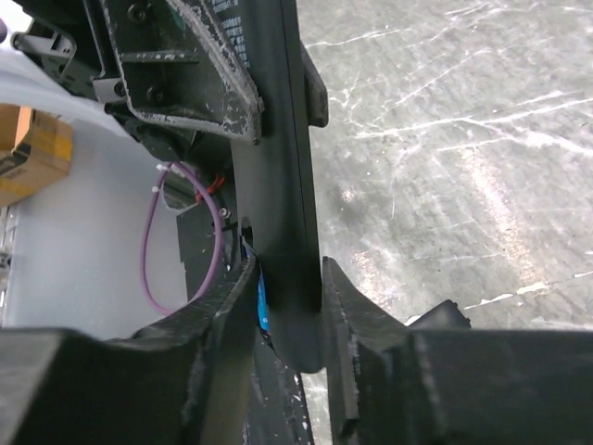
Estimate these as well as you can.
If I'm looking through this camera, how far away is the spot at (x=433, y=291)? I need it in millimetres. Answer: 305 mm
does the spot at (x=151, y=369) sit further than 100 mm away from the lens Answer: no
In this image, which is closer: the spot at (x=128, y=297) or the spot at (x=422, y=161)? Answer: the spot at (x=422, y=161)
Not the pixel distance, the real one: how far is the spot at (x=422, y=161) from the spot at (x=555, y=185)? I need it in millimetres. Answer: 109 mm
depth check: the spot at (x=243, y=276) vs the spot at (x=555, y=185), which is farther Answer: the spot at (x=555, y=185)
distance camera the spot at (x=185, y=25)
I need it in millimetres. Answer: 126 mm
Now find how far the spot at (x=433, y=291) is from the spot at (x=185, y=25). I need it in millimetres. Answer: 266 mm
